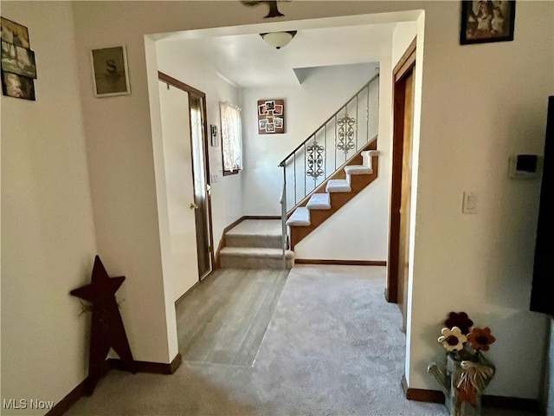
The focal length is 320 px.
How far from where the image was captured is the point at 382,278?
362 cm

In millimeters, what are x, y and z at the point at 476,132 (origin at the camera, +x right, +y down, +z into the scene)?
(976, -371, 1580)

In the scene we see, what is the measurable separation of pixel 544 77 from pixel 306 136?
12.6 feet

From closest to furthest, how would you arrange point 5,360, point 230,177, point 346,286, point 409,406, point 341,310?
point 5,360 < point 409,406 < point 341,310 < point 346,286 < point 230,177

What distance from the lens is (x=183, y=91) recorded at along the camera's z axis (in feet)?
10.6

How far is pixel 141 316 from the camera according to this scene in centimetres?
210

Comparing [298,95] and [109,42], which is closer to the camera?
[109,42]

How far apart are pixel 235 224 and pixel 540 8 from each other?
4112 millimetres

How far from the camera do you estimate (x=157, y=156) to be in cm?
196

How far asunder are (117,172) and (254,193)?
352 centimetres

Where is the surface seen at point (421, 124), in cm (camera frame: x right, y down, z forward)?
(72, -42, 162)

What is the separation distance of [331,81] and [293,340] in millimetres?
3947

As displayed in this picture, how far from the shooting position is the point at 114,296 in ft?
6.76

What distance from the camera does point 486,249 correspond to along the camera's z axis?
1.66m

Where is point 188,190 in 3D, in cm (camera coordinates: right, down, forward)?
(-92, -18, 334)

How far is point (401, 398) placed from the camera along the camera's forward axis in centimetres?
185

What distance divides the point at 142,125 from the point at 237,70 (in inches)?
101

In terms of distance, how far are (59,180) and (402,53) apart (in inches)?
97.6

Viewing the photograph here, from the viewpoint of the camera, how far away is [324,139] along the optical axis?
5152 mm

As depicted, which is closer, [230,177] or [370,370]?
[370,370]

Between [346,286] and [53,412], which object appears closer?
[53,412]

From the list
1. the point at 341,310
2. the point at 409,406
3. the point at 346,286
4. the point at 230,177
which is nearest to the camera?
the point at 409,406

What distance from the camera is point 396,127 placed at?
2.73 meters
